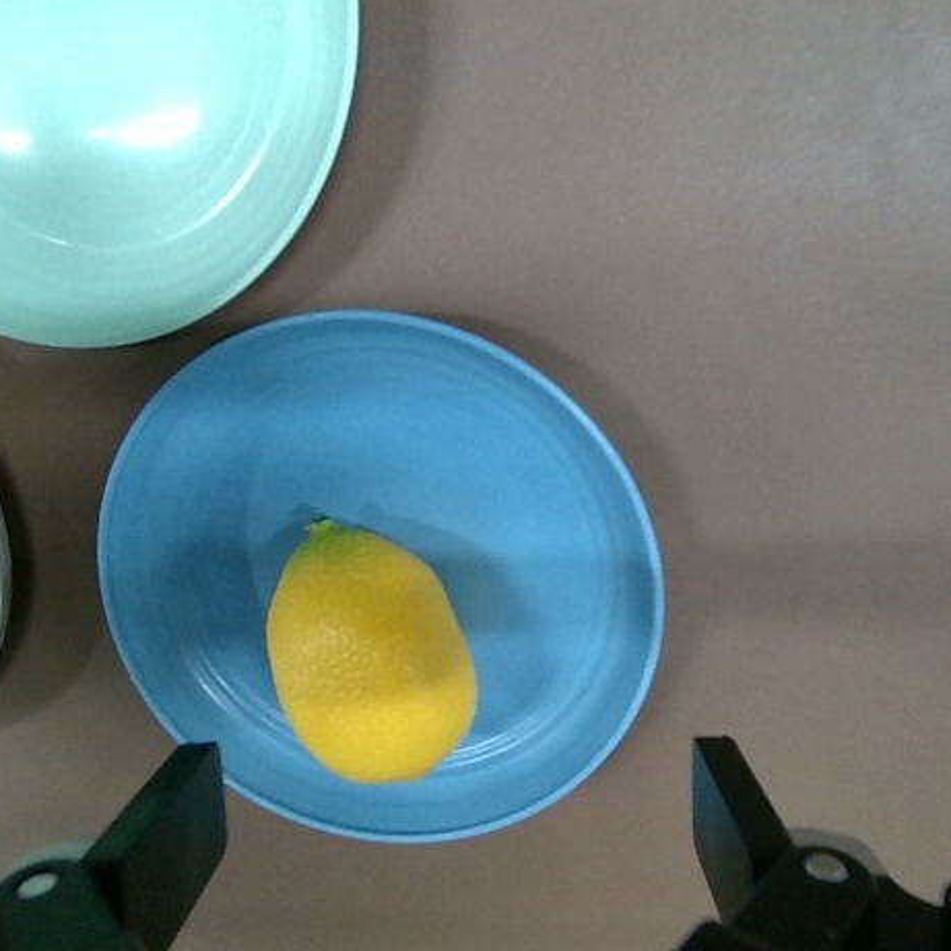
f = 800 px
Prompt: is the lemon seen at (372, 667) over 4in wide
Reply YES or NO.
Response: NO

